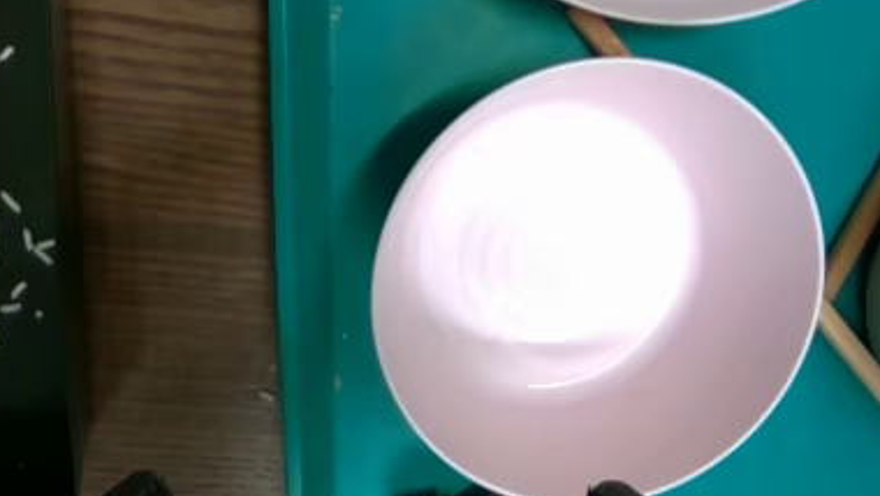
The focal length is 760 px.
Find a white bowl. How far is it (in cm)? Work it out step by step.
Pixel: (598, 263)
Edges: (374, 281), (820, 281)
Size in the image = 820 - 374 = 446 px
Physical size ≈ 12.1 cm
Depth = focal length × physical size / size in the image = 760 × 12.1 / 446 = 20.6 cm
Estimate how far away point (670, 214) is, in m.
0.23
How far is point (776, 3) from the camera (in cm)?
20.7
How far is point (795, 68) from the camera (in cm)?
23.3
